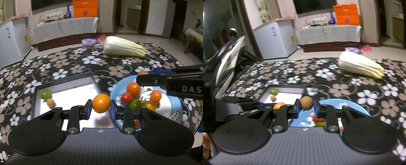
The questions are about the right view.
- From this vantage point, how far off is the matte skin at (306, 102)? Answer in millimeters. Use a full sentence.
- The matte skin at (306, 102) lies at roughly 132 mm from the camera.
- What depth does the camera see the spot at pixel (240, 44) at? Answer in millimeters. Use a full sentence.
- Measured from the camera, the spot at pixel (240, 44) is 1007 mm away.
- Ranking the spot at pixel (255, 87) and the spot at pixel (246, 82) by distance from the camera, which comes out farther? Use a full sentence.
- Out of the spot at pixel (255, 87) and the spot at pixel (246, 82), the one further from the camera is the spot at pixel (246, 82).
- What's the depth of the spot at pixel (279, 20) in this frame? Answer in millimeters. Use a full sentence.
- The range from the camera to the spot at pixel (279, 20) is 1574 mm.
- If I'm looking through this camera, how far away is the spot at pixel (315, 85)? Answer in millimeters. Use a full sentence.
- The image puts the spot at pixel (315, 85) at a depth of 365 mm.
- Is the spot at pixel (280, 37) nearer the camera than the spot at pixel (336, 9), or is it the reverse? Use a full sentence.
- The spot at pixel (280, 37) and the spot at pixel (336, 9) differ in depth, and the closer of them is the spot at pixel (336, 9).
